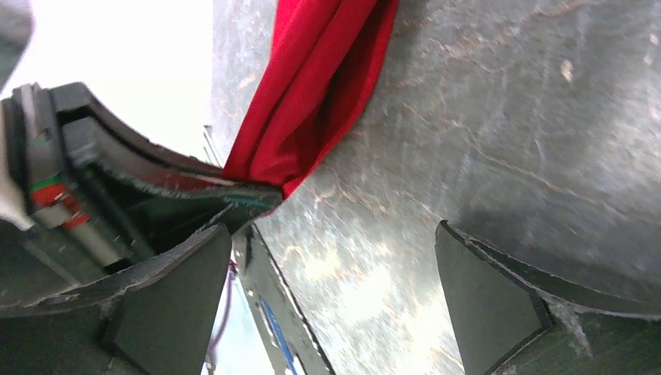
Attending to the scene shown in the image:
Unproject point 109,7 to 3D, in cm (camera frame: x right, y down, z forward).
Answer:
(-37.0, -30.0, 61.0)

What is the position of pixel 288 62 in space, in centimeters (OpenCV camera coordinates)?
(-1.9, -5.7, 16.6)

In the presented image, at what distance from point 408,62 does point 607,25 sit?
0.277 feet

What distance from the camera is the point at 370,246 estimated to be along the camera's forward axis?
208 mm

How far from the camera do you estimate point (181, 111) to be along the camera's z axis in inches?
28.81

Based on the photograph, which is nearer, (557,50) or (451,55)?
(557,50)

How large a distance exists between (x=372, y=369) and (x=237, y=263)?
0.33 metres

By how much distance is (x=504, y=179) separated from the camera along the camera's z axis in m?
0.13

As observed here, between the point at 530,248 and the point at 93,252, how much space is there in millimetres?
163

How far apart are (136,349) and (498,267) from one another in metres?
0.09

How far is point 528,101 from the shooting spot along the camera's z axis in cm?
11.6

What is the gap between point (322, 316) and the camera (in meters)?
0.27

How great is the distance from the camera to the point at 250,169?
20.5 cm

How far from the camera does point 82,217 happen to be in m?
0.13

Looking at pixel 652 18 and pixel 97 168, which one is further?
pixel 97 168

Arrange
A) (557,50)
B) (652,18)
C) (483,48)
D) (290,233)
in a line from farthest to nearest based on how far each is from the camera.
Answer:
(290,233) → (483,48) → (557,50) → (652,18)

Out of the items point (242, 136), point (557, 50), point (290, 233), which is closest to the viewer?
point (557, 50)

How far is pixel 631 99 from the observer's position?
0.299ft

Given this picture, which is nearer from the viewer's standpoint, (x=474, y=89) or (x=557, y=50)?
(x=557, y=50)

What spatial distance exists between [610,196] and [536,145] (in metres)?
0.03

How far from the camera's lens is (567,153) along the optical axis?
0.11 m

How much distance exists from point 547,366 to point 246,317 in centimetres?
48.0

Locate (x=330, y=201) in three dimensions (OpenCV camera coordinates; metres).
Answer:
(0.000, 0.010, 0.252)
